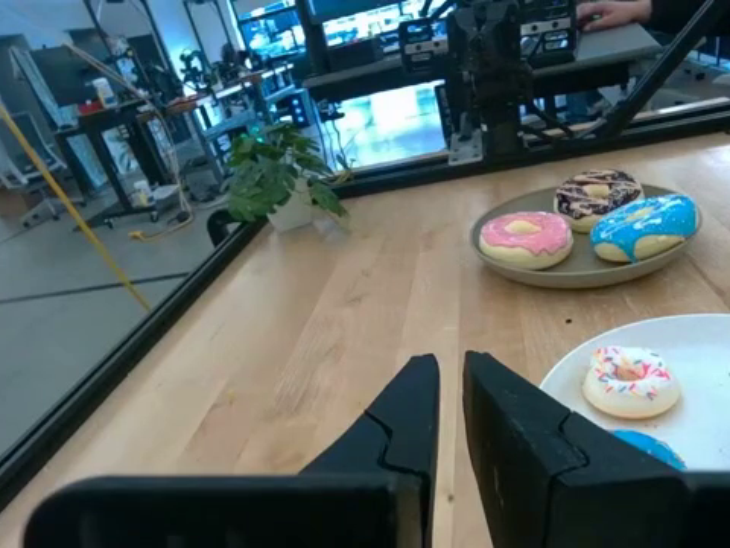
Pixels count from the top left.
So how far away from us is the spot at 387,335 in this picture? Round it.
16 in
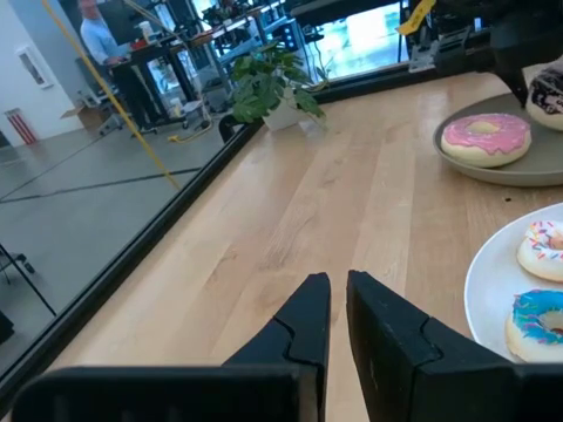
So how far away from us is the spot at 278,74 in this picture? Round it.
26 in
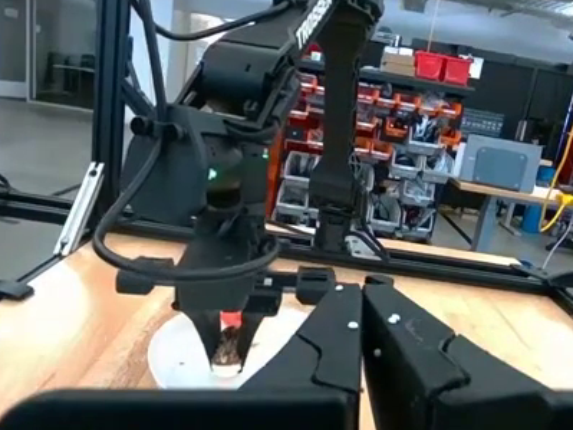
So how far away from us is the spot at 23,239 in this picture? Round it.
109 in
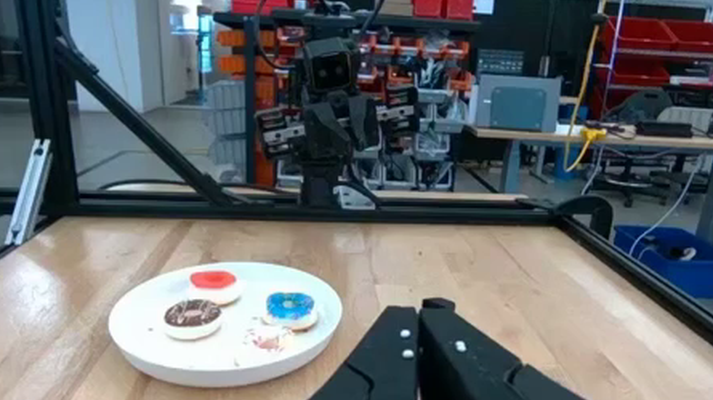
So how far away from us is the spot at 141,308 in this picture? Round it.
17 in
